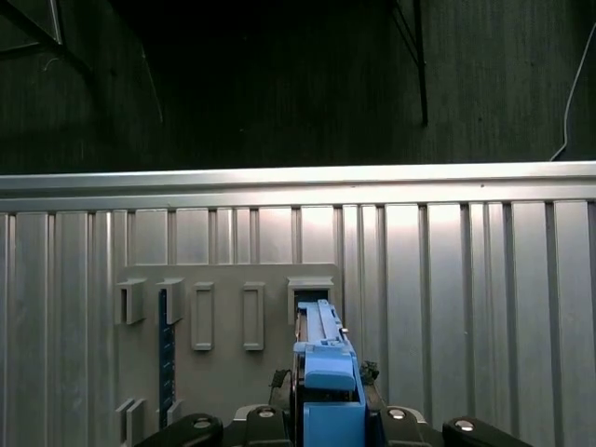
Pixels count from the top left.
the spot at (269, 231) distance from lens: 0.35 m.
depth order the spot at (115, 394) vs the spot at (329, 22) - farther: The spot at (329, 22).
estimated depth of the spot at (84, 355): 0.35 m.
the spot at (322, 42) z-depth: 1.17 m.
the spot at (212, 274) depth (from camera): 0.34 m.
lens-to-spot at (421, 120) distance: 1.15 m.
